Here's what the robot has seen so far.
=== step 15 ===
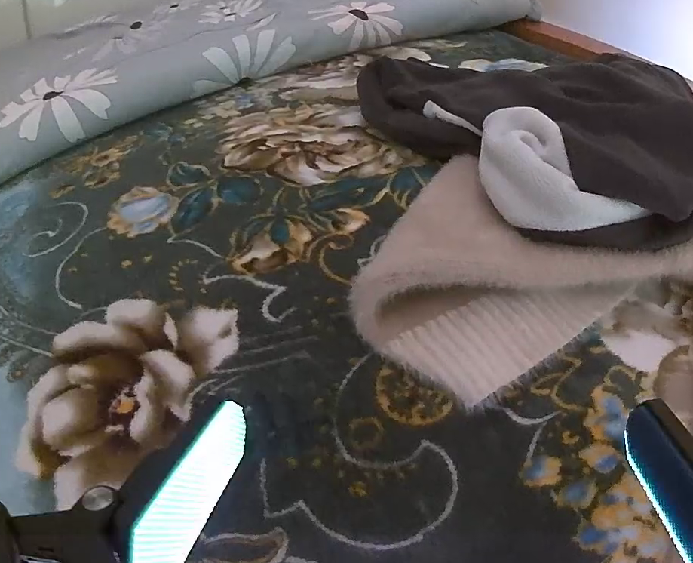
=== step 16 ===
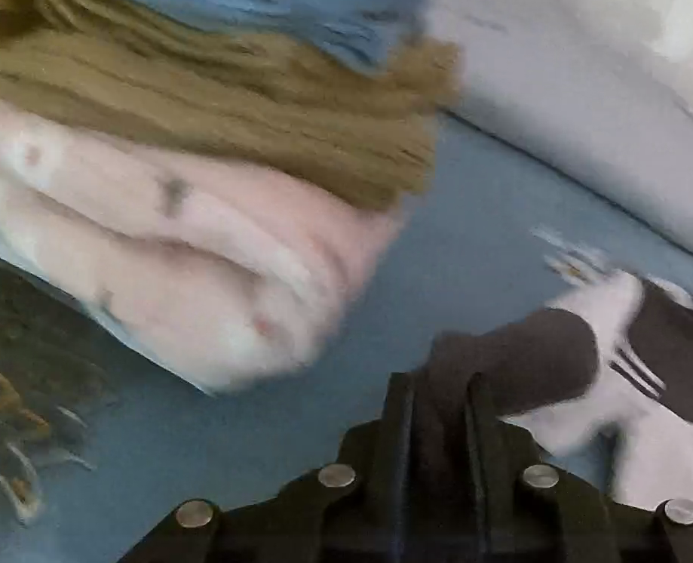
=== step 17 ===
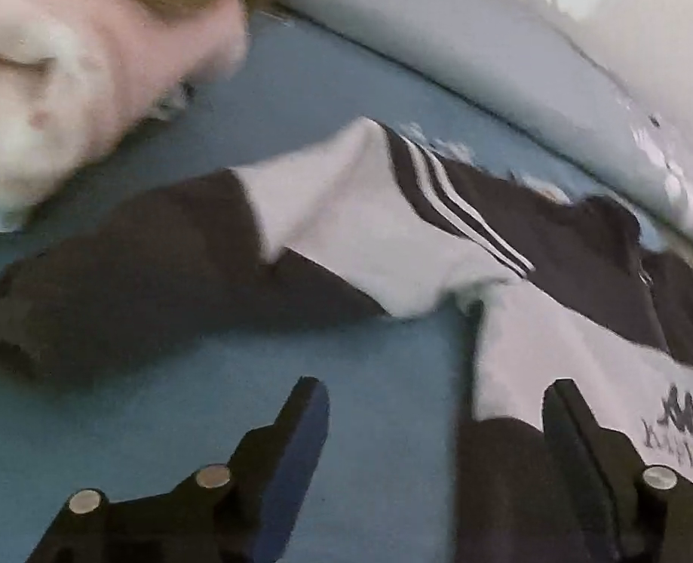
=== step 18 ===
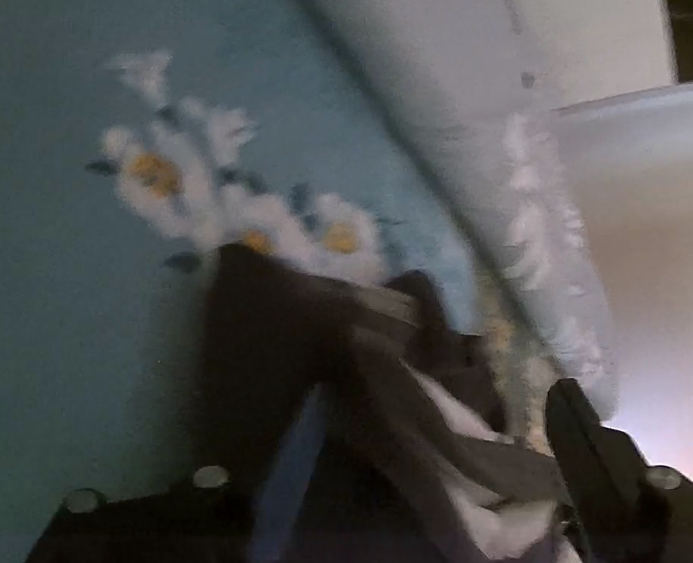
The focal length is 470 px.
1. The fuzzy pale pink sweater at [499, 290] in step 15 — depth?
approx. 0.259 m
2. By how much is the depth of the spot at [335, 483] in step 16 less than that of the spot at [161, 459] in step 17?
0.094 m
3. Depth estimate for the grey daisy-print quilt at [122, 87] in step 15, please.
approx. 0.507 m
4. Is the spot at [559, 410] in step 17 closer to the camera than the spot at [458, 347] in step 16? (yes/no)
yes
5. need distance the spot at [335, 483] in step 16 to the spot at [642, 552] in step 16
approx. 0.050 m
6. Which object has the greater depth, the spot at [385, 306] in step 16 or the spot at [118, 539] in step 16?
the spot at [385, 306] in step 16
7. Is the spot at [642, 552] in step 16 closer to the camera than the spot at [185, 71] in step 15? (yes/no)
yes
